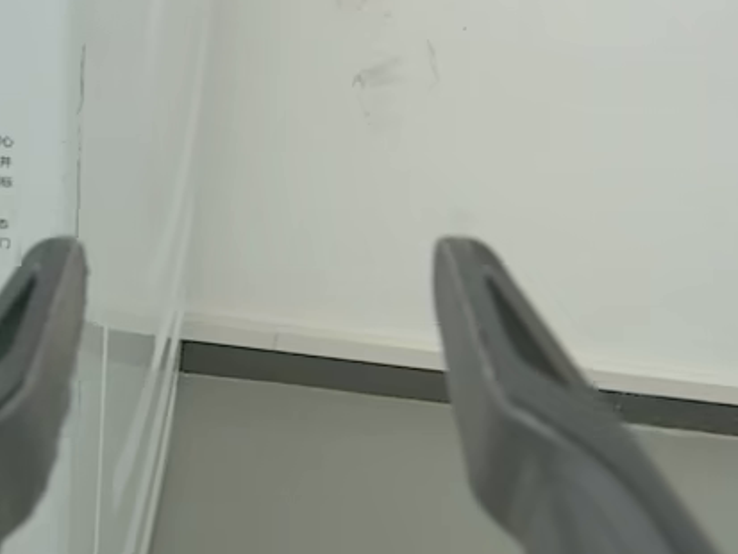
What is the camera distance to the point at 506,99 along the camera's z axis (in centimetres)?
89.1

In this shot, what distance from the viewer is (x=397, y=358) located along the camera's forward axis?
1.010 metres

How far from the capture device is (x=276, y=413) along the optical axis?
982 millimetres

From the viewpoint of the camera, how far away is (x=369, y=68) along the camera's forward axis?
86.8cm

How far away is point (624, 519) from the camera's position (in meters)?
0.079

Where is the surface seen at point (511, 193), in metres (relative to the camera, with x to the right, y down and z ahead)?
(0.146, -0.088, 0.937)

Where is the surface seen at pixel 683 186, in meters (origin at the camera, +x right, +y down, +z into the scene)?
(0.317, -0.094, 0.944)

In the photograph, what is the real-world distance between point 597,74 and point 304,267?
1.170 feet

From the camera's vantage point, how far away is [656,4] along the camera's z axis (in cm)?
85.7

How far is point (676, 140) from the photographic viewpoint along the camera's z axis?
3.024 ft

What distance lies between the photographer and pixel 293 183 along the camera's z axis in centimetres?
92.2

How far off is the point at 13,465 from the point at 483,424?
4.7 cm

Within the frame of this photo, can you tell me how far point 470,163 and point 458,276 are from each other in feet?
2.715

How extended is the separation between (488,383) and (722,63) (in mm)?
886

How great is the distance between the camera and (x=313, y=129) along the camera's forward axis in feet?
2.937

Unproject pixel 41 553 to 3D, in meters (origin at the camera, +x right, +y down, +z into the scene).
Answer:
(-0.121, 0.103, 0.322)

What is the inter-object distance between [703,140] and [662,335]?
22.5 centimetres
